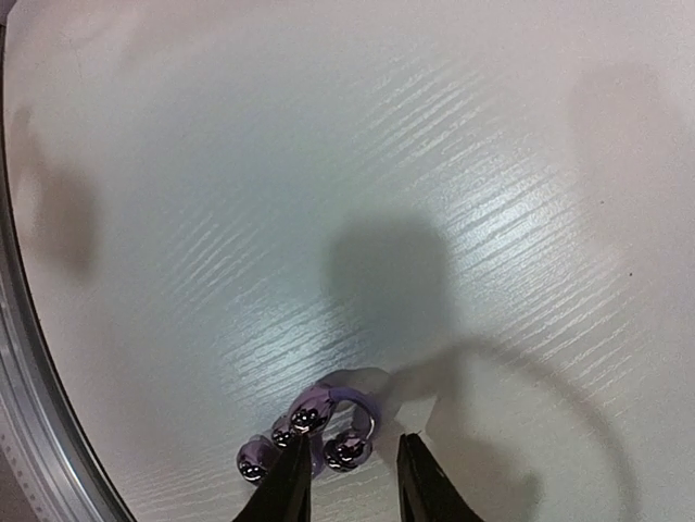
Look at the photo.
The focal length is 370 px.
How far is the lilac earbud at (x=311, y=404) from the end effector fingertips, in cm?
That's about 1.9 centimeters.
